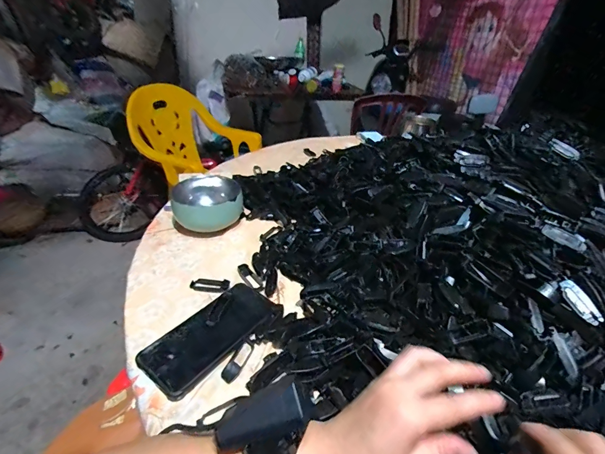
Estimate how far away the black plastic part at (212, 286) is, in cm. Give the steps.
Opposite edges: (189, 284), (229, 286)
True size across the view ≈ 5.8 cm
Size in the image = √((229 − 189)² + (286 − 284)²) = 40 px
Focal length ≈ 340 px
Distance = focal length × true size ÷ size in the image = 340 × 5.8 ÷ 40 = 49.3 cm
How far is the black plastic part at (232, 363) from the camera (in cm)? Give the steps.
Opposite edges: (250, 341), (224, 381)
True size across the view ≈ 5.5 cm
Size in the image = √((250 − 224)² + (381 − 341)²) = 48 px
Distance = focal length × true size ÷ size in the image = 340 × 5.5 ÷ 48 = 39.0 cm
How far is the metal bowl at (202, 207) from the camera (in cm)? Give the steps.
Opposite edges: (170, 203), (243, 203)
True size across the view ≈ 13.4 cm
Size in the image = 243 − 170 = 73 px
Distance = focal length × true size ÷ size in the image = 340 × 13.4 ÷ 73 = 62.4 cm
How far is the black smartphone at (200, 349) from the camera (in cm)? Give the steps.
Opposite edges: (152, 381), (258, 291)
True size across the view ≈ 16.9 cm
Size in the image = √((258 − 152)² + (381 − 291)²) = 139 px
Distance = focal length × true size ÷ size in the image = 340 × 16.9 ÷ 139 = 41.3 cm
